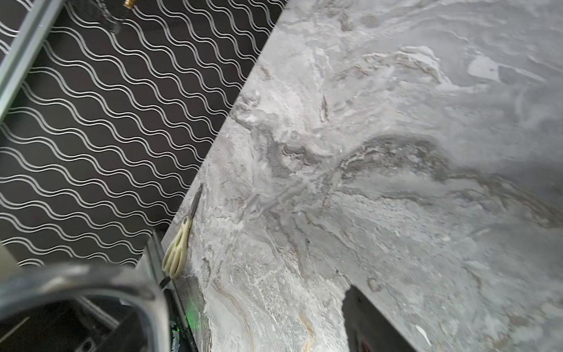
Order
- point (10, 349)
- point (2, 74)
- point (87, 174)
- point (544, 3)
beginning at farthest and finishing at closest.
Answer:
point (87, 174) → point (2, 74) → point (544, 3) → point (10, 349)

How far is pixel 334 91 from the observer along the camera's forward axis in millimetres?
395

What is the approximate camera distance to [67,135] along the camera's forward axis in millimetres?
465

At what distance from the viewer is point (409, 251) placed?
25.6cm

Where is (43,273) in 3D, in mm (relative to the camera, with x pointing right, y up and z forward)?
(-60, -23, 57)

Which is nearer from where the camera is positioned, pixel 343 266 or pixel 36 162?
pixel 343 266

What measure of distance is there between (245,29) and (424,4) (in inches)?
17.23

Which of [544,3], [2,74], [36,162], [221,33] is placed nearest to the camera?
[544,3]

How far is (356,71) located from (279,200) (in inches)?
8.58

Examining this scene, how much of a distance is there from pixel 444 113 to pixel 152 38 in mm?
562

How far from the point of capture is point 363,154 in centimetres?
32.4

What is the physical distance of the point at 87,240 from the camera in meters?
0.55

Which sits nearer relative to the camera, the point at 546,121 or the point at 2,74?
the point at 546,121

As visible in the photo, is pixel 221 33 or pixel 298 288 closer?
pixel 298 288

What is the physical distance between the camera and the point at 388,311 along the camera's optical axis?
8.4 cm

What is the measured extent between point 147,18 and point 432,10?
1.725 feet

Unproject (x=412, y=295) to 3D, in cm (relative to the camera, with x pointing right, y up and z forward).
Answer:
(11.6, -10.0, 24.4)

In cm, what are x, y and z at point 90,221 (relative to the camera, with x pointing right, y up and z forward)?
(-45.5, -10.0, 54.5)

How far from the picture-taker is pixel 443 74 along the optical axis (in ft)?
0.96

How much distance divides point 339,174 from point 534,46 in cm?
21.0

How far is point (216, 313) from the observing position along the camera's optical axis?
0.39m

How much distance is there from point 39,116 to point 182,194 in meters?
0.35

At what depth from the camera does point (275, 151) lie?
440 mm
